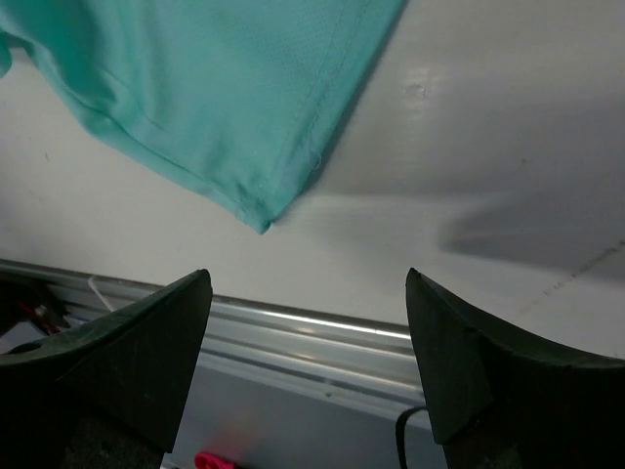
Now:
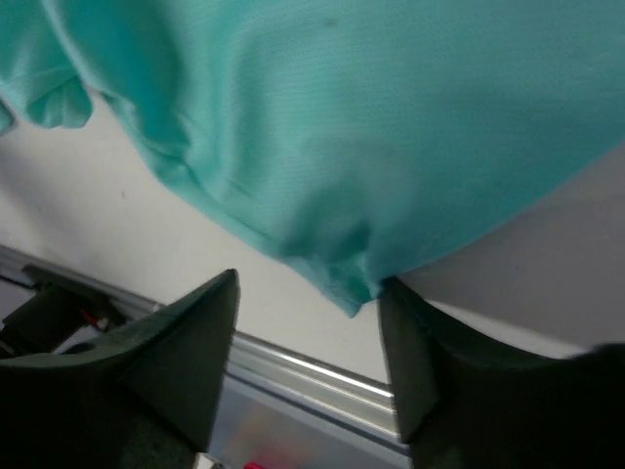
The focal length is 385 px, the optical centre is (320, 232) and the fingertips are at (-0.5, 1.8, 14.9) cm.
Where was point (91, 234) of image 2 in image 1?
[20, 209]
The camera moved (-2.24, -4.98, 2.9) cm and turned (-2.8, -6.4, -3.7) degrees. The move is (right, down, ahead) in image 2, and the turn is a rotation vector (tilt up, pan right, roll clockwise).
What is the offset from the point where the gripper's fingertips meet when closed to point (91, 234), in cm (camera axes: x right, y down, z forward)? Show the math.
Same point in image 1: (20, 209)
Lens distortion: small
Without the rotation = (20, 209) rotated by (2.8, 6.4, 3.7) degrees = (85, 176)
Disparity in y = 176 − 234 = -58 px
Pixels from centre = 176 − 232 = -56 px
Depth = (focal length × move down − pixels from centre × move ahead) / disparity = (385 × (-4.98) − (-56) × 2.9) / (-58) = (-1917.3 − (-162.4)) / (-58) = -1754.9 / (-58) = 30.3 cm
Right of the camera ≈ -18.2 cm
Down from the camera ≈ 0.1 cm
Offset = (right, down, depth) − fingertips = (-18.2, 0.1, 30.3) − (-0.5, 1.8, 14.9) = (-17.7, -1.7, 15.4) cm
If I closed now, would that point be between the fingertips? no
